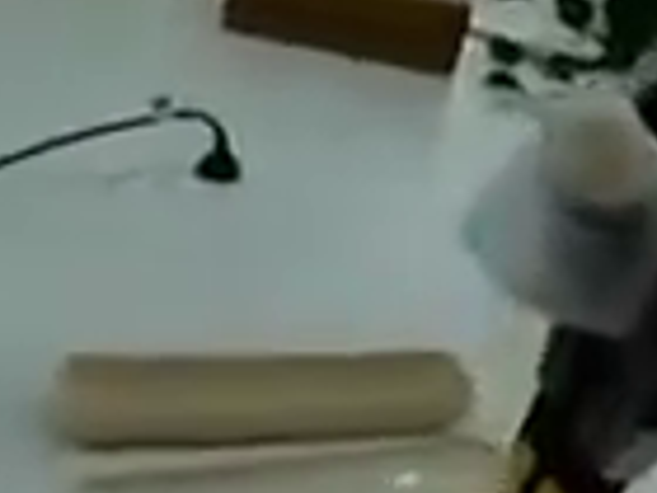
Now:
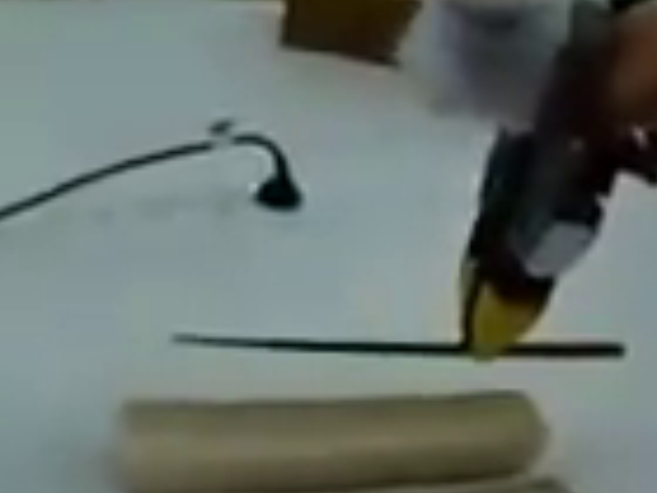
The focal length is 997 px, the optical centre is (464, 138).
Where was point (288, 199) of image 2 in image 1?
[228, 172]
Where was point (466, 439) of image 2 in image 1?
[395, 396]
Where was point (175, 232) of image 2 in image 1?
[118, 202]
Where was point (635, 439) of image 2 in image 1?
hidden
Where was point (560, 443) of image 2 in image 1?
[484, 402]
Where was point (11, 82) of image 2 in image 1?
out of view
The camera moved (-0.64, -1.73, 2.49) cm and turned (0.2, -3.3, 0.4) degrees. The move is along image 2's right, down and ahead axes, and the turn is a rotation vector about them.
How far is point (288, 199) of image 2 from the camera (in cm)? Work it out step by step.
In image 1: (228, 172)
Lens distortion: small
With the camera's turn undone = (228, 172) rotated by (-0.2, 3.3, -0.4) degrees = (288, 176)
Disparity in y = 176 - 199 = -23 px
Pixels from centre = 176 - 138 = 38 px
Depth = (focal length × move down - pixels from centre × move ahead) / disparity = (997 × (-1.73) - 38 × 2.49) / (-23) = (-1724.81 - 94.62) / (-23) = -1819.43 / (-23) = 79.1 cm
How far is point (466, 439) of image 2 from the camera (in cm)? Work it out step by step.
In image 1: (395, 396)
Lens distortion: too large to triangulate
Estimated depth ≈ 53.8 cm
